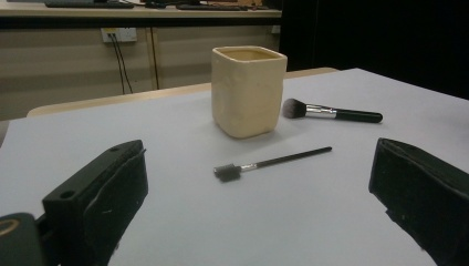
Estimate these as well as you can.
Let's figure out how wide the cup at pixel (248, 67) is. Use centimeters. Answer: 9.7 cm
Between the cup at pixel (248, 67) and the black brush at pixel (227, 173), what's the distance (centimeters)? Answer: 12.4 cm
